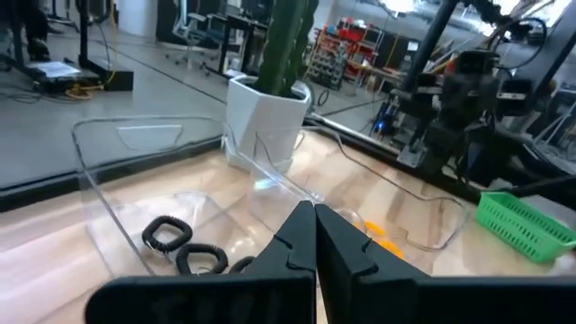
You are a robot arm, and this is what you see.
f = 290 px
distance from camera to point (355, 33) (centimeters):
357.0
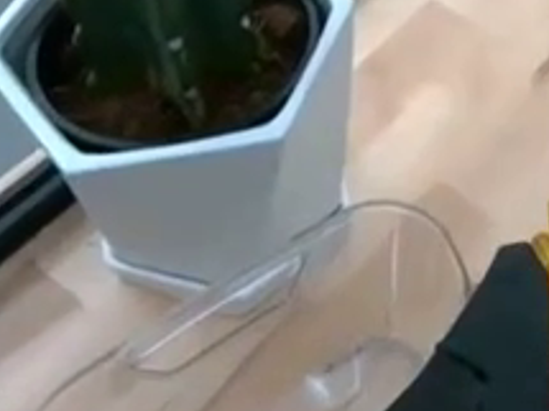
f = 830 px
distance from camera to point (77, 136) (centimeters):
32.9
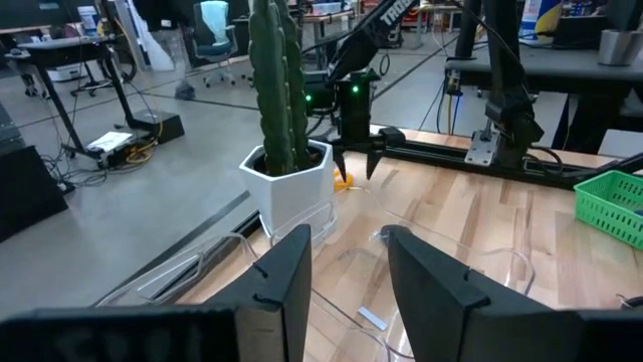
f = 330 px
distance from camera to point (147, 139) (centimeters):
310.8
